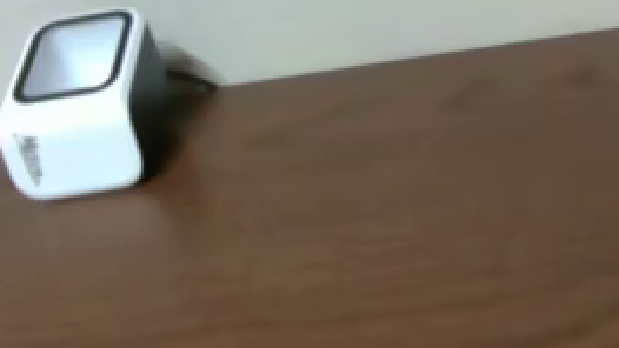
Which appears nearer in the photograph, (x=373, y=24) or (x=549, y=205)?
(x=549, y=205)

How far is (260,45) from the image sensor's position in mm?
618

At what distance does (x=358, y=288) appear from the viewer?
14.90 inches

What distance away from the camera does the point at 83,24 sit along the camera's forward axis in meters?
0.568

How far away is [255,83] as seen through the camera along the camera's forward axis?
632mm

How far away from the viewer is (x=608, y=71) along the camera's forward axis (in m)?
0.504

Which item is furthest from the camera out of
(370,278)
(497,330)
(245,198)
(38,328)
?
(245,198)

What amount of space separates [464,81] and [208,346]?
0.279m

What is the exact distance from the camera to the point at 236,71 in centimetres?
63.4

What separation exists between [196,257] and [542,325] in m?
0.200

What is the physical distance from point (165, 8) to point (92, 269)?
0.788ft

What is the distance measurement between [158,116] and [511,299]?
0.329 metres

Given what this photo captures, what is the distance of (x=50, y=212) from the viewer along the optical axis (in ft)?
1.721

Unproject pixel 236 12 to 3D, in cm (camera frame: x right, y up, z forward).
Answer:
(-5.3, 12.4, 60.7)

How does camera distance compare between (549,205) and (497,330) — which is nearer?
(497,330)

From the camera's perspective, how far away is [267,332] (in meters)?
0.369

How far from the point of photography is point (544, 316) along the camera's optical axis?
0.326 meters

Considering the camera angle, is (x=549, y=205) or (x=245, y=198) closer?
(x=549, y=205)

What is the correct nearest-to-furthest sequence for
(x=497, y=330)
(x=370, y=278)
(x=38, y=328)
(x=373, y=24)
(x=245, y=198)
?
(x=497, y=330), (x=370, y=278), (x=38, y=328), (x=245, y=198), (x=373, y=24)

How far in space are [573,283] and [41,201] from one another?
36.1cm

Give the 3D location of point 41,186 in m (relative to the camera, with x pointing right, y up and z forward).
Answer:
(-0.169, -0.008, 0.530)

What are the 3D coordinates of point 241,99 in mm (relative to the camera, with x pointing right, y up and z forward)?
(-50, 58, 610)

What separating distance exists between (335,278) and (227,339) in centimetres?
5.9
